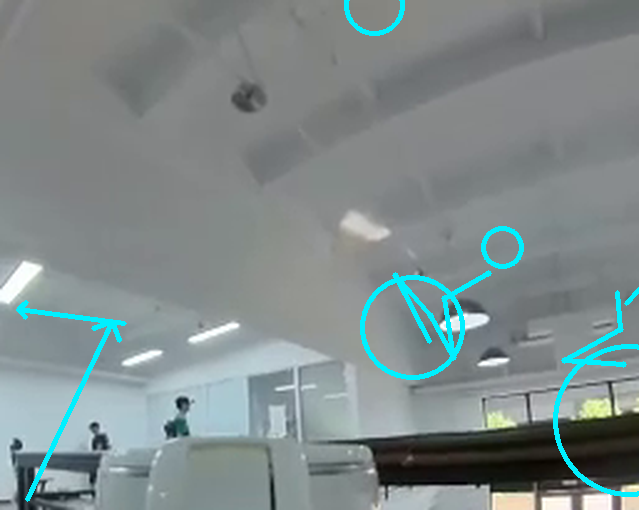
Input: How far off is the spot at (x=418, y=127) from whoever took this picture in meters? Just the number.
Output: 3.95
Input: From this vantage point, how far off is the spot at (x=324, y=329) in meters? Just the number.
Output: 4.72
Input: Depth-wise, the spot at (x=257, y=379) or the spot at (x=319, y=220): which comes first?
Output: spot at (x=319, y=220)
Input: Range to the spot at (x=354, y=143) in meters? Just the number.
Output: 4.06
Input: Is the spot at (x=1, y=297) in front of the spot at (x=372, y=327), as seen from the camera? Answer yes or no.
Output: Yes.
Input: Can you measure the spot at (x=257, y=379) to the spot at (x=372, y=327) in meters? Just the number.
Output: 2.12
